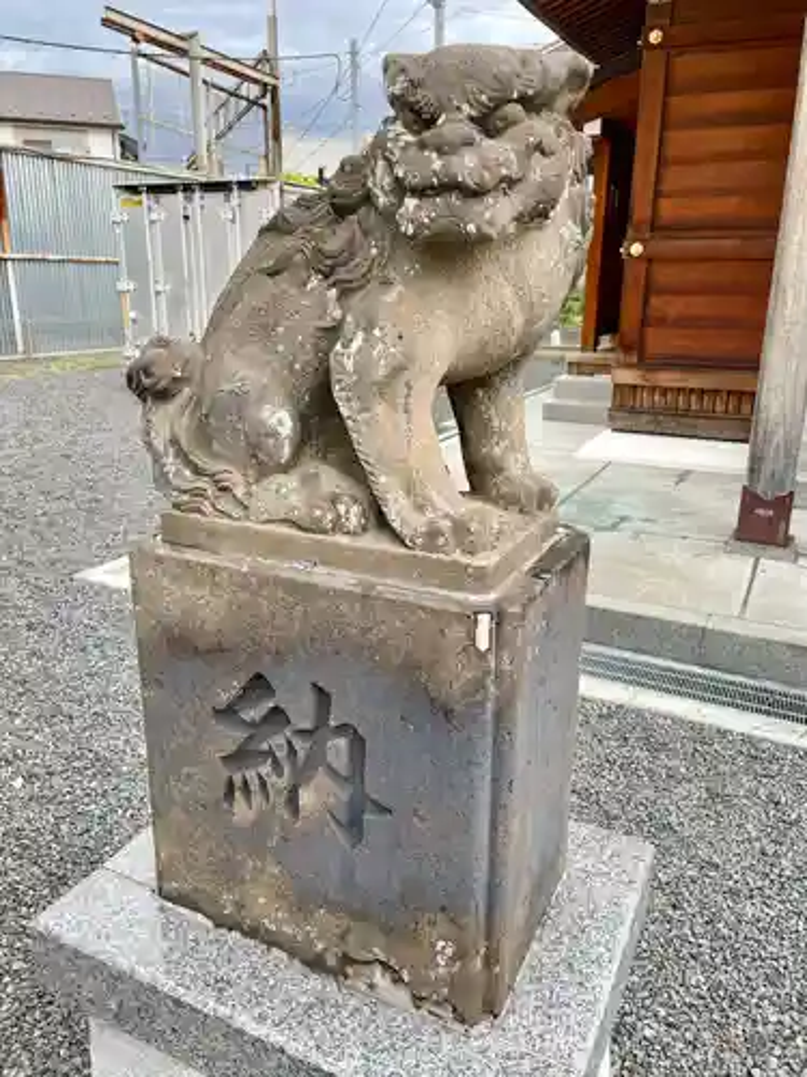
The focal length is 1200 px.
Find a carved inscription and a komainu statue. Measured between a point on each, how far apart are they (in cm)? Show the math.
Carved inscription: at (295, 761), depth ≈ 175.3 cm
Komainu statue: at (390, 317), depth ≈ 161.2 cm
Difference in the image plane ≈ 63.6 cm
Depth difference = 175.3 - 161.2 = 14.1 cm
Straight-line distance = sqrt(difference in the image plane^2 + depth difference^2) = sqrt(63.6^2 + 14.1^2) = 65.1 cm
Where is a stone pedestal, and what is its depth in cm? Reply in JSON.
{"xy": [362, 748], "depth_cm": 170.4}
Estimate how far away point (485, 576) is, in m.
1.588
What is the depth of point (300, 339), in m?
1.702
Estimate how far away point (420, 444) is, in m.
1.665
